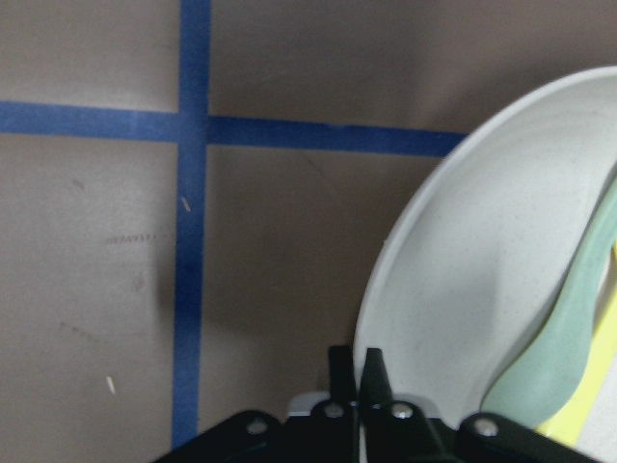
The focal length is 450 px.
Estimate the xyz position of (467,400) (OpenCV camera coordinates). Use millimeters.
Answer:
(67, 76, 201)

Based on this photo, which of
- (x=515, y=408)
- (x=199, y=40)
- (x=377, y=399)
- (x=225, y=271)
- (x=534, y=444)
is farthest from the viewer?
(x=515, y=408)

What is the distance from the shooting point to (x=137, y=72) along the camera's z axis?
0.523 feet

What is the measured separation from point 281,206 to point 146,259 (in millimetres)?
57

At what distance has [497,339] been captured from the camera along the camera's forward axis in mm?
197

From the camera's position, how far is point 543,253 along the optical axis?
0.19m

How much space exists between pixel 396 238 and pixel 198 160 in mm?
80

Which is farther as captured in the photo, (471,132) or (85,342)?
(471,132)

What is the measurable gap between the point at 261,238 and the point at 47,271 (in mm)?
80

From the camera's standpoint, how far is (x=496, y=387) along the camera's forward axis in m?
0.20

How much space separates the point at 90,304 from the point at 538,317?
187 mm

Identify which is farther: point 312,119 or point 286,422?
point 312,119

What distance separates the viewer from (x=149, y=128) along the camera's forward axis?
165mm

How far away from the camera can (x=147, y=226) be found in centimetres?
17.2

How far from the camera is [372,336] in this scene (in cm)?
17.5

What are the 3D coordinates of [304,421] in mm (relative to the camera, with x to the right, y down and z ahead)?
(-3, 46, 108)

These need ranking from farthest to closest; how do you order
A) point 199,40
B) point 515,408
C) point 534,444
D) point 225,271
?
1. point 515,408
2. point 225,271
3. point 199,40
4. point 534,444

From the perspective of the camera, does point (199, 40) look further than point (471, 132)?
No

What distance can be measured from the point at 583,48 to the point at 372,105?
0.10 m

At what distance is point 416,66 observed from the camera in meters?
0.18

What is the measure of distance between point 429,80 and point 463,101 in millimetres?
18

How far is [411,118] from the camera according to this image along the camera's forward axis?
18.7 centimetres

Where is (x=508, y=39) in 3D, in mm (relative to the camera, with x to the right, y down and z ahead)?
(81, -81, 190)
